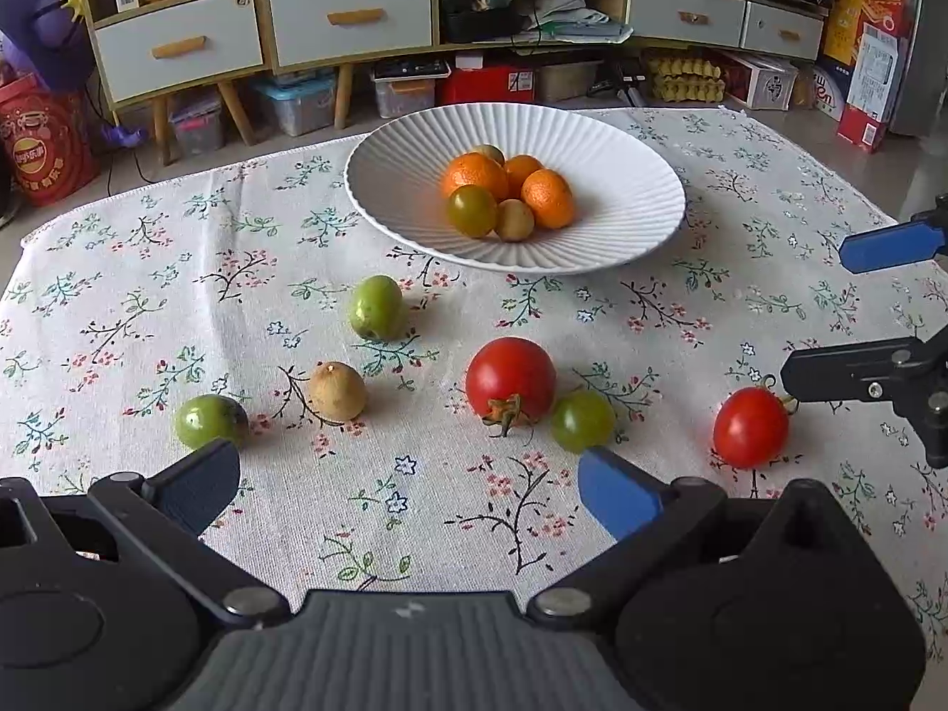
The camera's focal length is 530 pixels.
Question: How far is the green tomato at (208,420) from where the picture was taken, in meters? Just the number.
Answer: 0.210

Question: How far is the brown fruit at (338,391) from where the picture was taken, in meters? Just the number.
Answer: 0.223

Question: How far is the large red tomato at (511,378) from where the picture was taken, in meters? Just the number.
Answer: 0.211

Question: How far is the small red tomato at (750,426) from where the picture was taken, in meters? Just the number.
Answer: 0.191

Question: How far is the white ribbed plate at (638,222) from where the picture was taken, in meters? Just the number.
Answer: 0.283

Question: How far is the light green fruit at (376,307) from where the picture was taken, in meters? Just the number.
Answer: 0.258

